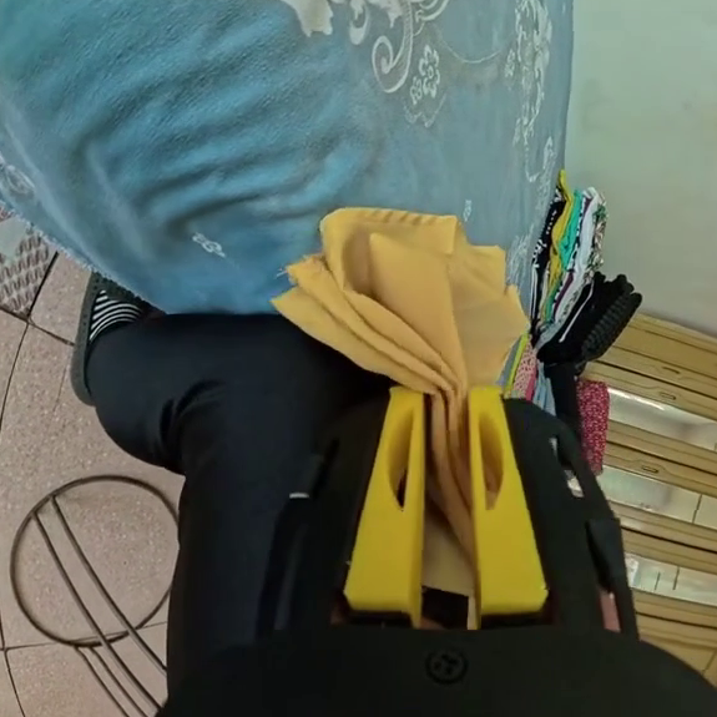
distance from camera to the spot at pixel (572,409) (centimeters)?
About 133.9 cm
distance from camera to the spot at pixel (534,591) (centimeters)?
About 5.2 cm
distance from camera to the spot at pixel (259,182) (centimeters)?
About 17.8 cm
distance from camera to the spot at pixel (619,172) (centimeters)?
About 107.6 cm
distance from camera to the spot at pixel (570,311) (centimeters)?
About 126.0 cm
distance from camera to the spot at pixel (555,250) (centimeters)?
About 102.3 cm
